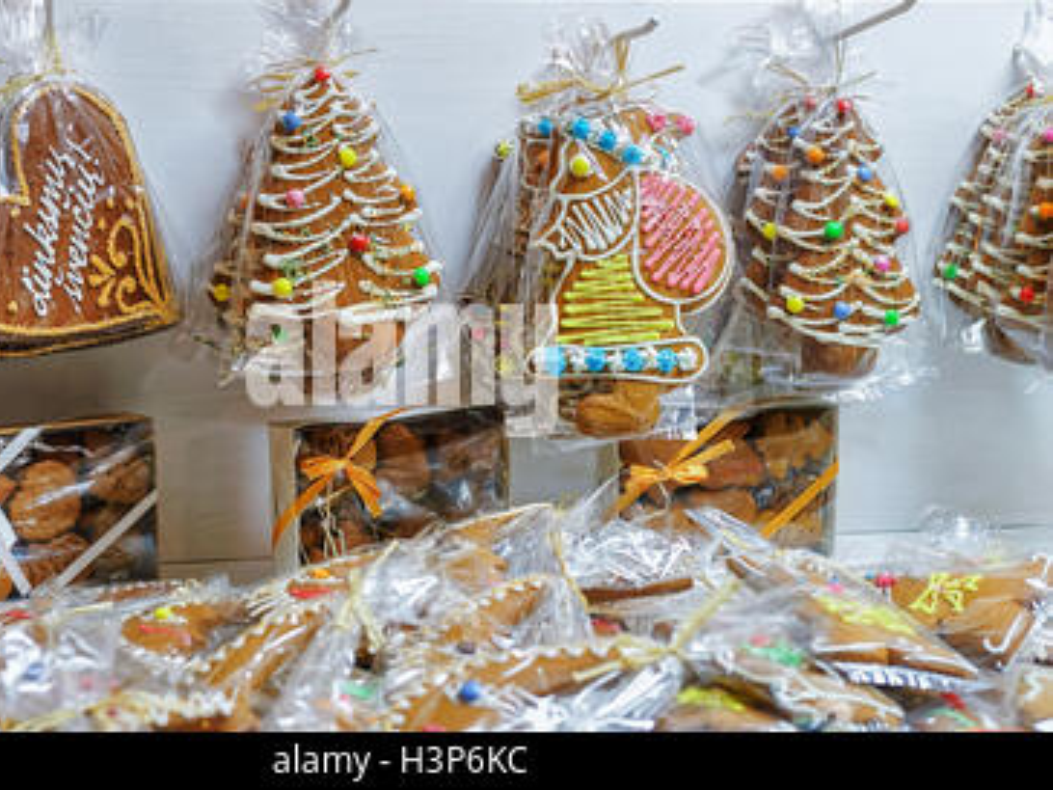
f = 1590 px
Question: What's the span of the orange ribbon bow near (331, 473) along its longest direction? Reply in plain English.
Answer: I'd put the orange ribbon bow near (331, 473) at 10.4 centimeters.

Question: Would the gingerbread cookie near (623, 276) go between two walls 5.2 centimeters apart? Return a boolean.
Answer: false

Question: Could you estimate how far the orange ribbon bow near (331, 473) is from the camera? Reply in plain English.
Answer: 90.6 centimeters from the camera.

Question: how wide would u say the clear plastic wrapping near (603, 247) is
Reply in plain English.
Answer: The clear plastic wrapping near (603, 247): about 14.5 centimeters.

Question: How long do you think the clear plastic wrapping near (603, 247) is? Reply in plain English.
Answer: My estimate is 23.2 centimeters.

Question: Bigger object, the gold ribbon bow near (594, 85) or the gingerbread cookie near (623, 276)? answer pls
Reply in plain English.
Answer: The gingerbread cookie is the bigger object.

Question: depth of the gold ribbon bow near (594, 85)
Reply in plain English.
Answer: Depth: 91.5 centimeters.

